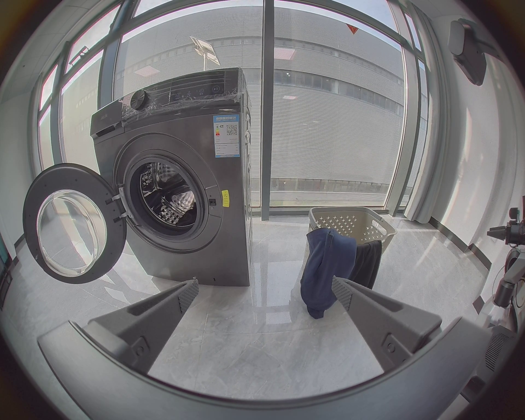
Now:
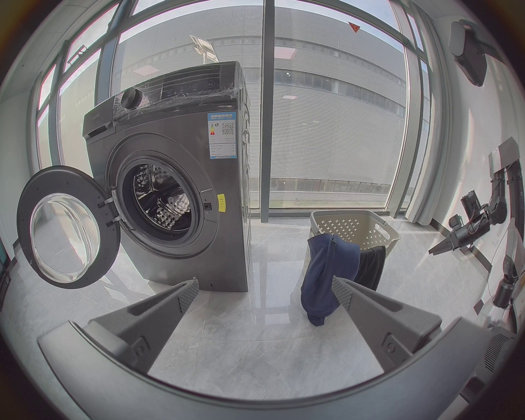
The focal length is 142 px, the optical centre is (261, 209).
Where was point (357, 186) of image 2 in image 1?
[356, 185]
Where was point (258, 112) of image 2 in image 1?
[259, 112]
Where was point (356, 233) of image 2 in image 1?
[353, 229]
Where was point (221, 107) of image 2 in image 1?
[225, 110]
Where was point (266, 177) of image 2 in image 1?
[266, 177]
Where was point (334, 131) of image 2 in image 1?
[333, 131]
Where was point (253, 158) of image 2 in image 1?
[253, 158]
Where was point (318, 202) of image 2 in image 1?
[318, 201]
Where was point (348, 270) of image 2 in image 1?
[345, 262]
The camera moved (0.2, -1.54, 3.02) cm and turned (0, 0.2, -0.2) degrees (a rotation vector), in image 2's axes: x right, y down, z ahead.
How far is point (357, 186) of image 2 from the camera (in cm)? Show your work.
Match in image 1: (356, 185)
Lens distortion: too large to triangulate
Depth ≈ 125.3 cm
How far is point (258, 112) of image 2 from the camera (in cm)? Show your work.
Match in image 1: (259, 112)
Lens distortion: too large to triangulate
Depth ≈ 86.7 cm
